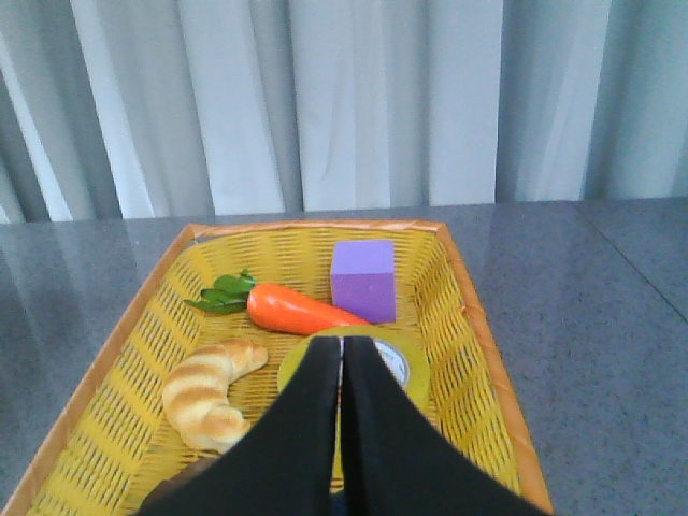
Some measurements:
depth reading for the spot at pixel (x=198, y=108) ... 70 centimeters
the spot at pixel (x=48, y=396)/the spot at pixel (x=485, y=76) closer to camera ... The spot at pixel (x=48, y=396)
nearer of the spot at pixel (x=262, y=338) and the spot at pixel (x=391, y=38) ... The spot at pixel (x=262, y=338)
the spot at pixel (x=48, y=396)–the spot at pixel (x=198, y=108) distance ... 40 centimeters
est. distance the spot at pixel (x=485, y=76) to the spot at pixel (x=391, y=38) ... 13 centimeters
